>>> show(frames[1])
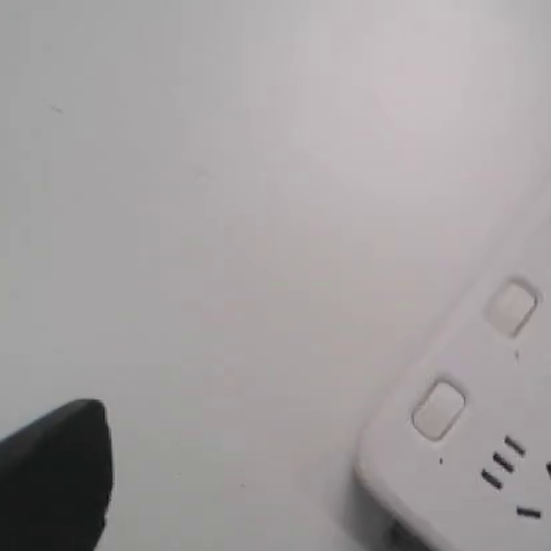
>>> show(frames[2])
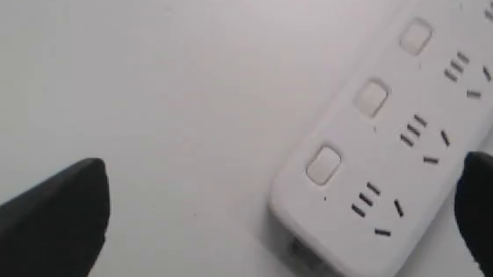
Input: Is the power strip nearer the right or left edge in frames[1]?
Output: right
